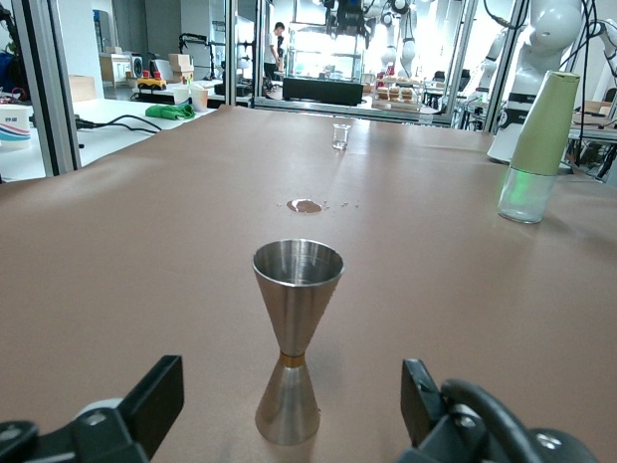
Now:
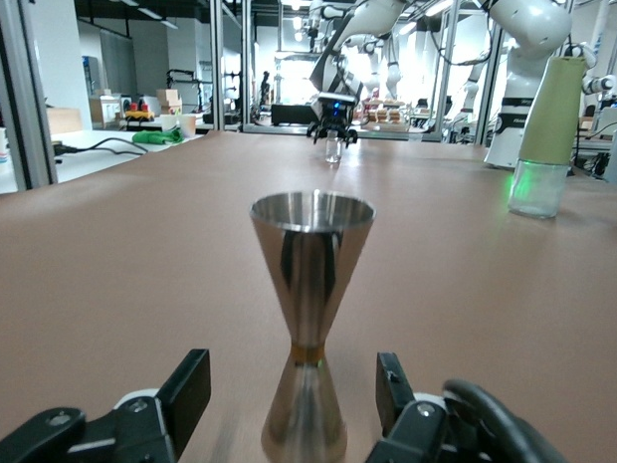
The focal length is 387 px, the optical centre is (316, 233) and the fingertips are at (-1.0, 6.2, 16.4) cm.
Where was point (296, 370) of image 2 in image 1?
[282, 372]
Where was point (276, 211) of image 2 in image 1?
[273, 260]
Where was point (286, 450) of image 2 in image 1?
[273, 427]
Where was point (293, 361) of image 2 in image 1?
[280, 365]
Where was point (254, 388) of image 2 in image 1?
[251, 377]
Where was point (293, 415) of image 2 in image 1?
[278, 403]
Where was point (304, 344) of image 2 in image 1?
[290, 353]
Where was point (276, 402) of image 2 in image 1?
[267, 393]
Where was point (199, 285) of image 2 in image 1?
[208, 280]
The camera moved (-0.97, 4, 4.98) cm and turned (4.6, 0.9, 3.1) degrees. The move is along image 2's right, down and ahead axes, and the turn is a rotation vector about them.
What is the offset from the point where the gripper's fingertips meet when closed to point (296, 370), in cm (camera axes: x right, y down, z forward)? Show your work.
In image 1: (282, 372)
Lens distortion: small
Without the rotation = (282, 372) rotated by (-4.6, -0.9, -3.1) degrees = (283, 410)
Shift in y = 410 − 370 = 40 px
Pixels from centre = 410 − 233 = 177 px
Depth = (focal length × move down − pixels from centre × move ahead) / shift = (387 × 4 − 177 × 4.98) / 40 = (1548 − 881.46) / 40 = 666.54 / 40 = 16.7 cm
Right of the camera = (x − centre x) × depth / focal length = (296 − 316) × 16.7 / 387 = -0.9 cm
Down from the camera = (y − centre y) × depth / focal length = (370 − 233) × 16.7 / 387 = 5.9 cm
Offset = (right, down, depth) − fingertips = (-0.9, 5.9, 16.7) − (-1.0, 6.2, 16.4) = (0.1, -0.3, 0.3) cm
Between the fingers? yes
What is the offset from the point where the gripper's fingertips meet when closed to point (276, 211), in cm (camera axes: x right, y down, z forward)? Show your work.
In image 1: (273, 260)
Lens distortion: small
Without the rotation = (273, 260) rotated by (-4.6, -0.9, -3.1) degrees = (269, 294)
Shift in y = 294 − 211 = 83 px
Pixels from centre = 294 − 233 = 61 px
Depth = (focal length × move down − pixels from centre × move ahead) / shift = (387 × 4 − 61 × 4.98) / 83 = (1548 − 303.78) / 83 = 1244.22 / 83 = 15.0 cm
Right of the camera = (x − centre x) × depth / focal length = (276 − 316) × 15.0 / 387 = -1.6 cm
Down from the camera = (y − centre y) × depth / focal length = (211 − 233) × 15.0 / 387 = -0.9 cm
Offset = (right, down, depth) − fingertips = (-1.6, -0.9, 15.0) − (-1.0, 6.2, 16.4) = (-0.6, -7.1, -1.4) cm
Between the fingers? no
